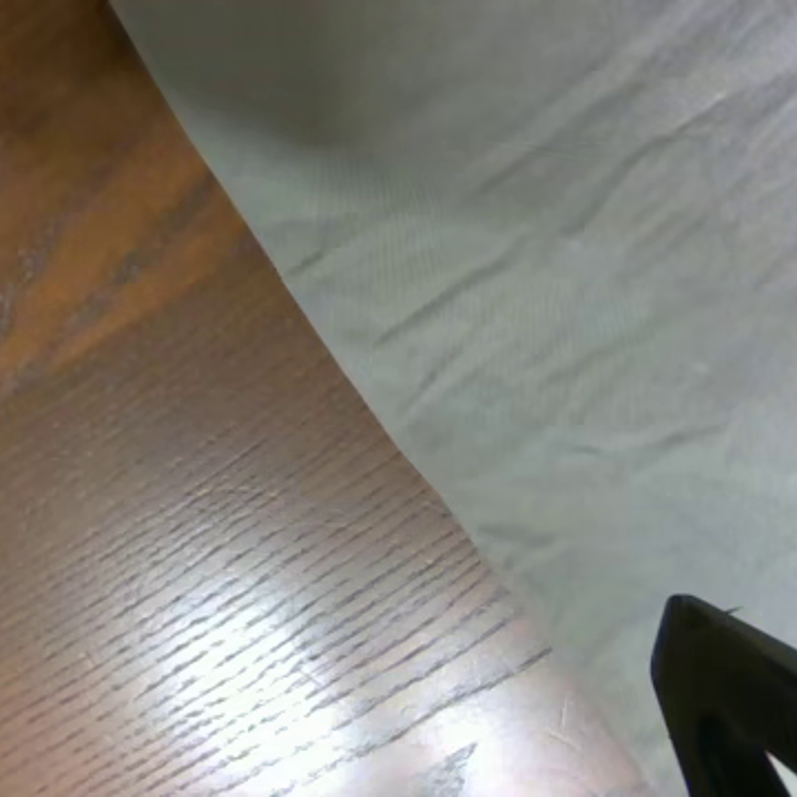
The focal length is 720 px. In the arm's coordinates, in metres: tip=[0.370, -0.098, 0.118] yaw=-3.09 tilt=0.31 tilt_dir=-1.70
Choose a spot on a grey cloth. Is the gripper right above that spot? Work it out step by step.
Grey cloth: pixel (627, 213)
Where the gripper would land: (273, 460)
Gap right in the picture ~ 0.094 m
Gap up in the picture ~ 0.071 m
Picture right, in the arm's axes = (cos(yaw), sin(yaw)) = (cos(-3.09), sin(-3.09)) = (-0.999, -0.052)
Picture up, in the arm's axes = (-sin(yaw), cos(yaw)) = (0.052, -0.999)
Move = gap right * picture right + gap up * picture up = 0.094 * (-0.999, -0.052) + 0.071 * (0.052, -0.999) = (-0.090, -0.076) m
New position = tip + move = (0.370, -0.098) + (-0.090, -0.076) = (0.280, -0.174) m
Length of the move = sqrt((-0.090)**2 + (-0.076)**2) = 0.118 m
Lined up (within 0.02 m)? 0.118 >= 0.02, so no
